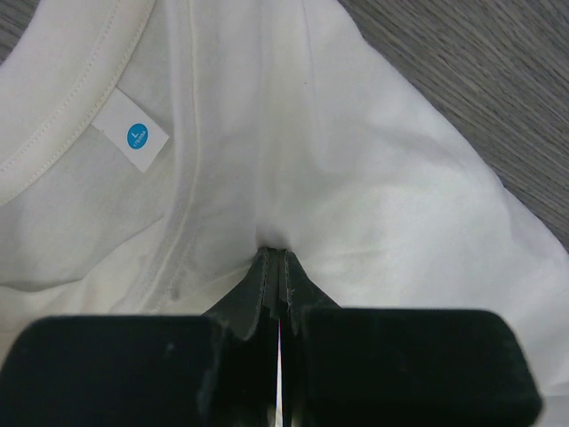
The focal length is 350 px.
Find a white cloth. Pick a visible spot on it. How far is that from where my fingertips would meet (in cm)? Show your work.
Where the fingertips would meet: at (277, 258), depth ≈ 14.9 cm
White cloth: at (308, 151), depth ≈ 13.2 cm
Ahead = object depth - fingertip depth = 13.2 - 14.9 = -1.7 cm
Right of the fingertips ≈ 1.2 cm
Down from the fingertips ≈ -4.2 cm
Distance = √(ahead² + right² + down²) = √((-1.7)² + 1.2² + (-4.2)²) = 4.7 cm
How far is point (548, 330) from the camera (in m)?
0.186
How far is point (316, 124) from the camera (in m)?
0.129
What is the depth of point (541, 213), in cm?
17.7
